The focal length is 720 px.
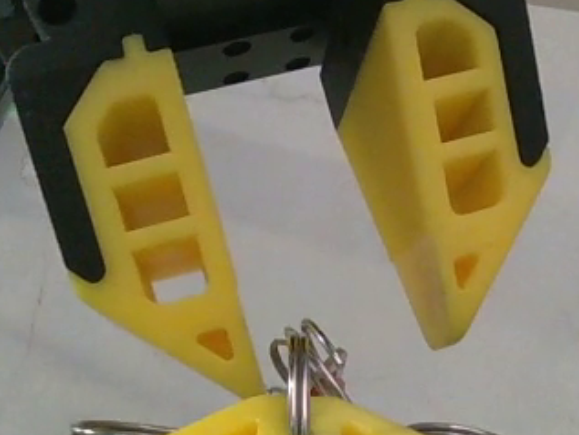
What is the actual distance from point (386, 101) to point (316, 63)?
4.9cm

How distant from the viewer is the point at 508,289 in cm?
35.2

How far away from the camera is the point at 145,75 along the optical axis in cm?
11.5

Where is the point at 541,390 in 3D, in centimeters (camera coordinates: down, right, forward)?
(7.3, 10.8, 31.0)

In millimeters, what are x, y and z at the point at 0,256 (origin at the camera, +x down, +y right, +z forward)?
(17, -130, 324)

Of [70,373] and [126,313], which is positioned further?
[70,373]

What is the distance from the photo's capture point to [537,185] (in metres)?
0.129

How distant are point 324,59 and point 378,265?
19.2cm

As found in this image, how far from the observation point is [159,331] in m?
0.118

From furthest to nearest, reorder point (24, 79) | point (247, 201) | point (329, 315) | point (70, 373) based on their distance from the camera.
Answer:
point (247, 201), point (329, 315), point (70, 373), point (24, 79)

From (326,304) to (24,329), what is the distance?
129mm

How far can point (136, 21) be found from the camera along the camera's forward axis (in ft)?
0.382

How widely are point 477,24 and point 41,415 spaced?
21.9cm

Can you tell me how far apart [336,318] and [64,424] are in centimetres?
12.2

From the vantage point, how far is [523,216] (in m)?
0.129

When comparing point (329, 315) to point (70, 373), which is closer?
point (70, 373)

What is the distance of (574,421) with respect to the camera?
11.80 inches

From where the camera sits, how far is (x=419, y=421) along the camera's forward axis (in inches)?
11.40

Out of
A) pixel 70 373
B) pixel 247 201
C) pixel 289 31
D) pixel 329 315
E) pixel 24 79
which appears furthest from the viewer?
pixel 247 201

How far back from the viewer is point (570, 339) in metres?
0.334

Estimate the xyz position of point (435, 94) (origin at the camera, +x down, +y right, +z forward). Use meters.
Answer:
(-0.022, 0.025, 0.124)

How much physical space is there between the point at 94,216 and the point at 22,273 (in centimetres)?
22.3

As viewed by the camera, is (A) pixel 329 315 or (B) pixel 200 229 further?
(A) pixel 329 315
